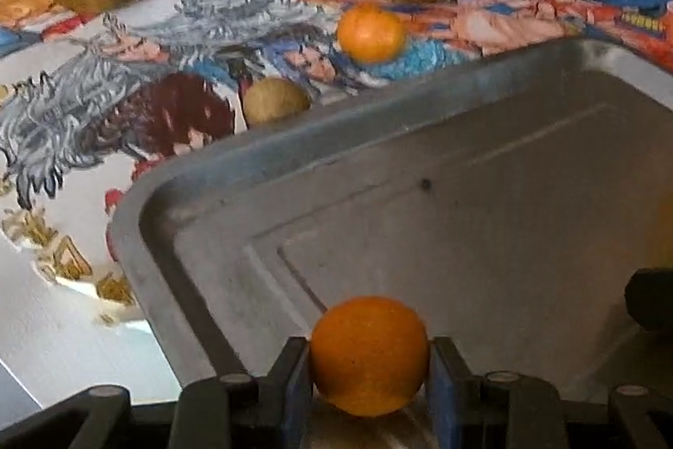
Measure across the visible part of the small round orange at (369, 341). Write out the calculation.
Actual size ≈ 3.0 cm
Opposite edges: (369, 296), (369, 417)
Apparent size = 417 - 296 = 121 px
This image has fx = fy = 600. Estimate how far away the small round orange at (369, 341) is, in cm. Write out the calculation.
Depth = focal length · actual size / apparent size = 600 · 3.0 / 121 = 14.9 cm
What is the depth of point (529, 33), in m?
0.364
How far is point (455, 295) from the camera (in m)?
0.203
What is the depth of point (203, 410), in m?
0.090
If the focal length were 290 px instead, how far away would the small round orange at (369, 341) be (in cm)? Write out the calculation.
Depth = focal length · actual size / apparent size = 290 · 3.0 / 121 = 7.2 cm
